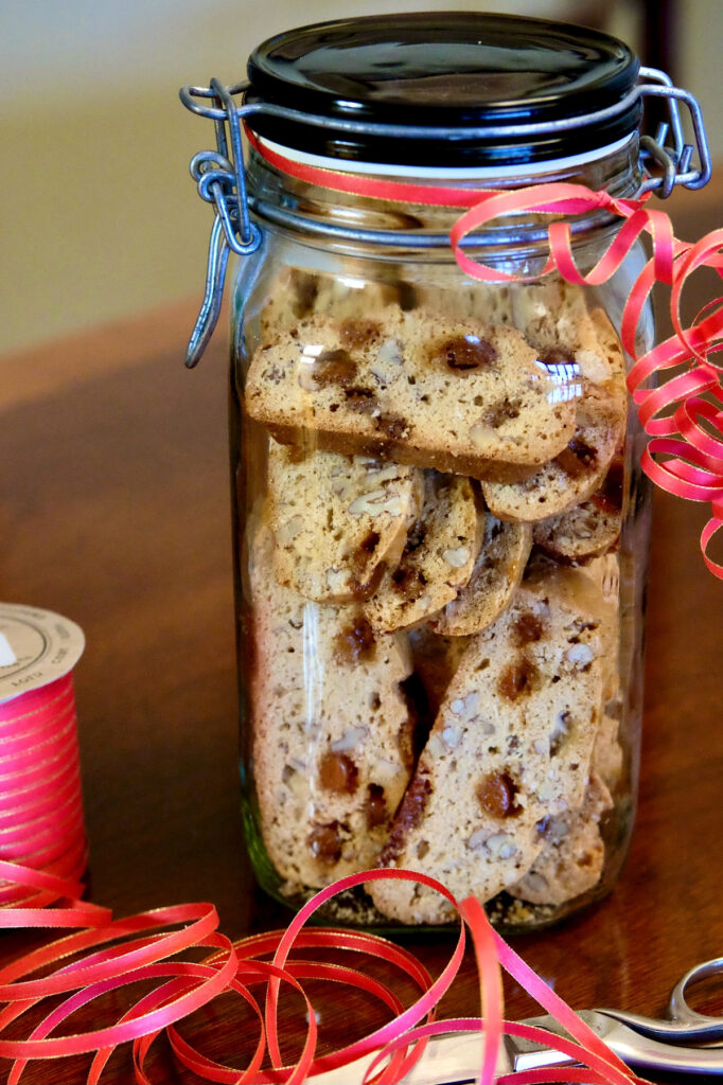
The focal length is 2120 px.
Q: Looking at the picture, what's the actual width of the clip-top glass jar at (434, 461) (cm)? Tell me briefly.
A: Something like 9.8 cm.
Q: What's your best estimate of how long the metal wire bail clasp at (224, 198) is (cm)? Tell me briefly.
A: Looks like 7.0 cm.
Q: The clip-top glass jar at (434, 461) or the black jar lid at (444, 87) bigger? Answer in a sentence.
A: The clip-top glass jar is physically larger.
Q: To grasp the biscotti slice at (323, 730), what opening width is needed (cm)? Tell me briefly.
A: Best guess: 4.0 cm.
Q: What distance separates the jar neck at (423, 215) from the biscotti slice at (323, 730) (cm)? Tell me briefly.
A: roughly 13.8 cm
